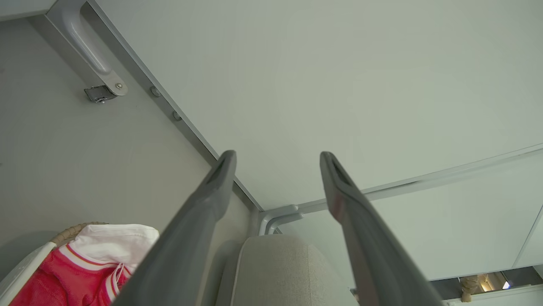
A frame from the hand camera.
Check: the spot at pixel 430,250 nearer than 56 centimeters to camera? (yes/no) No
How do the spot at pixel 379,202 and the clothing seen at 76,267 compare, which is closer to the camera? The clothing seen at 76,267
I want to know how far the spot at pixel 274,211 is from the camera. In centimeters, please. 93.9 centimeters
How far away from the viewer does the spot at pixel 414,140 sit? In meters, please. 0.646 meters
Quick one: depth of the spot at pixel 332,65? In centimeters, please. 53.0 centimeters
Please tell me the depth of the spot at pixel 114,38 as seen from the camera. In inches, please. 22.6 inches
